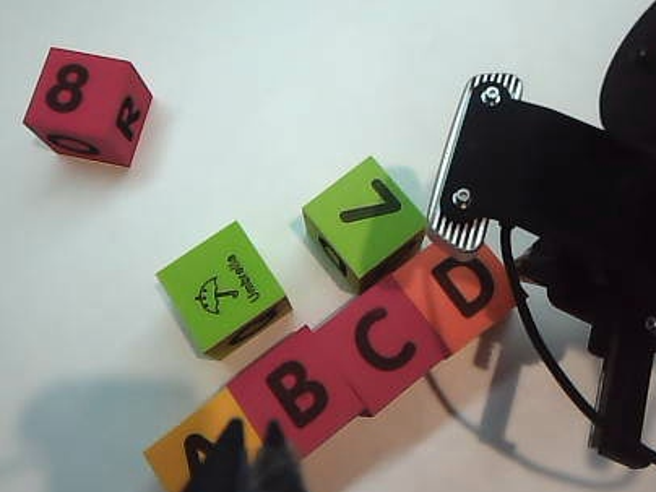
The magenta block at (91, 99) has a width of 0.066 m.
